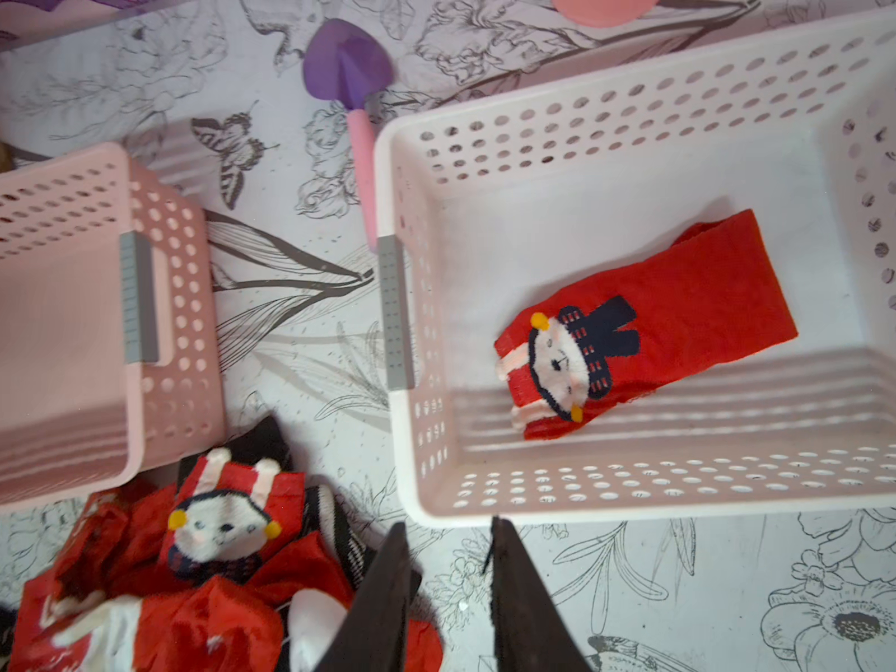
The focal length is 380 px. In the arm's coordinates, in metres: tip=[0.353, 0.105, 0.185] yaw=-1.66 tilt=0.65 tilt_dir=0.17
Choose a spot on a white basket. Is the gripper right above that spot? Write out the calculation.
White basket: at (535, 187)
Going straight down, the gripper lands at: (498, 451)
Error right in the picture ≈ 0.029 m
Error up in the picture ≈ 0.176 m
Picture right, in the arm's axes = (cos(yaw), sin(yaw)) = (cos(-1.66), sin(-1.66)) = (-0.089, -0.996)
Picture up, in the arm's axes = (-sin(yaw), cos(yaw)) = (0.996, -0.089)
Move = error right × picture right + error up × picture up = 0.029 × (-0.089, -0.996) + 0.176 × (0.996, -0.089) = (0.173, -0.045) m
Target = tip + move = (0.353, 0.105) + (0.173, -0.045) = (0.526, 0.060) m
Distance to move = √(0.173² + (-0.045)²) = 0.179 m
Lined up (within 0.02 m)? 0.179 ≥ 0.02, so no
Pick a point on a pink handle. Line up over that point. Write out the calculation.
Pink handle: at (360, 129)
Going straight down, the gripper lands at: (498, 451)
Error right in the picture ≈ -0.099 m
Error up in the picture ≈ 0.219 m
Picture right, in the arm's axes = (cos(yaw), sin(yaw)) = (cos(-1.66), sin(-1.66)) = (-0.089, -0.996)
Picture up, in the arm's axes = (-sin(yaw), cos(yaw)) = (0.996, -0.089)
Move = error right × picture right + error up × picture up = -0.099 × (-0.089, -0.996) + 0.219 × (0.996, -0.089) = (0.227, 0.079) m
Target = tip + move = (0.353, 0.105) + (0.227, 0.079) = (0.580, 0.184) m
Distance to move = √(0.227² + 0.079²) = 0.240 m
Lined up before the move (within 0.02 m)? 0.240 ≥ 0.02, so no
